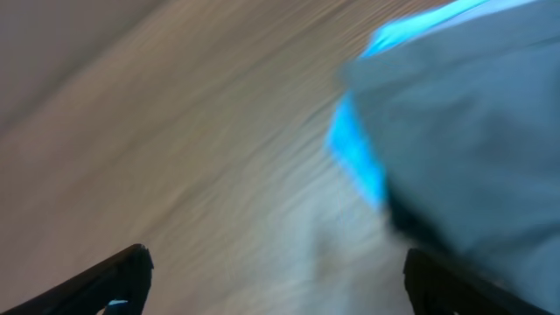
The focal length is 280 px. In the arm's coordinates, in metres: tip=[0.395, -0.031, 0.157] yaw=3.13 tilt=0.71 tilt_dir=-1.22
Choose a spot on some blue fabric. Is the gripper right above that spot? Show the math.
Blue fabric: at (353, 150)
Where the gripper would land: (332, 236)
Error right in the picture ≈ 0.021 m
Error up in the picture ≈ 0.076 m
Picture right, in the arm's axes = (cos(yaw), sin(yaw)) = (cos(3.13), sin(3.13)) = (-1.000, 0.012)
Picture up, in the arm's axes = (-sin(yaw), cos(yaw)) = (-0.012, -1.000)
Move = error right · picture right + error up · picture up = 0.021 · (-1.000, 0.012) + 0.076 · (-0.012, -1.000) = (-0.022, -0.076) m
New position = tip + move = (0.395, -0.031) + (-0.022, -0.076) = (0.373, -0.107) m
Length of the move = √((-0.022)² + (-0.076)²) = 0.079 m
Lined up (within 0.02 m)? 0.079 ≥ 0.02, so no
